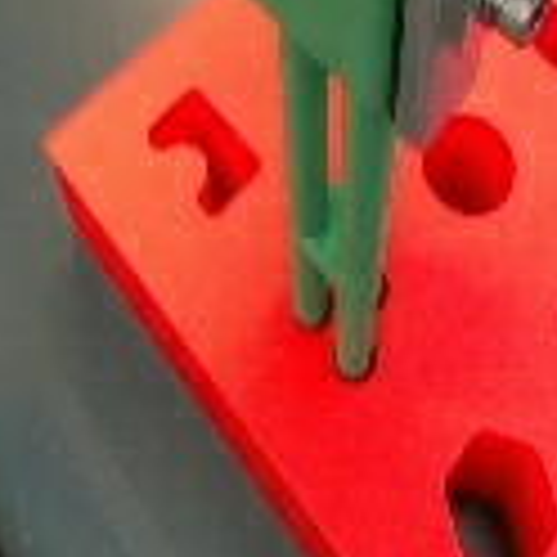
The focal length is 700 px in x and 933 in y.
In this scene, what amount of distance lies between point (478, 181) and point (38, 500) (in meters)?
0.197

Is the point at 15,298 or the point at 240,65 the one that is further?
the point at 15,298

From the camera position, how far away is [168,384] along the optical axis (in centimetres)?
28.8

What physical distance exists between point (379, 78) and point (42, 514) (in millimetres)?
202

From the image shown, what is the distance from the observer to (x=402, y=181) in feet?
0.857

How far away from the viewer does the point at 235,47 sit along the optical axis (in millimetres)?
287

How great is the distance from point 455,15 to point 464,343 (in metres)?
0.142

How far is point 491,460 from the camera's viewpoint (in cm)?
24.2

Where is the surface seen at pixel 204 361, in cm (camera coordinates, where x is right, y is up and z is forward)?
(-2.4, -2.0, 23.8)

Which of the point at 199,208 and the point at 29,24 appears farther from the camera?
the point at 29,24

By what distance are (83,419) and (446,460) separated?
142 mm

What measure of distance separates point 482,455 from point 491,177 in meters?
0.089

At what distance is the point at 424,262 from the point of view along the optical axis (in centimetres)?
24.9

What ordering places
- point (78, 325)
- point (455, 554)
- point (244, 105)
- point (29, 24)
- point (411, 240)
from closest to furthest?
point (455, 554)
point (411, 240)
point (244, 105)
point (78, 325)
point (29, 24)

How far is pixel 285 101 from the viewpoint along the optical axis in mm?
169

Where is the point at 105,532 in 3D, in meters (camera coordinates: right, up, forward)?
(-0.063, -0.069, 0.269)

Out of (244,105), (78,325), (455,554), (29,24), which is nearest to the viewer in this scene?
(455,554)

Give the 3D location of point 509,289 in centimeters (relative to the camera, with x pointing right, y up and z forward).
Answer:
(8.1, -0.3, 24.4)

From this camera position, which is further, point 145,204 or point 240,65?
point 240,65

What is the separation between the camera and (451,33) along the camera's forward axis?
112 mm

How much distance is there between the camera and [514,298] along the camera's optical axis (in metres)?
0.243

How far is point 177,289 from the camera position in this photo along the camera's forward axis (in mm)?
248
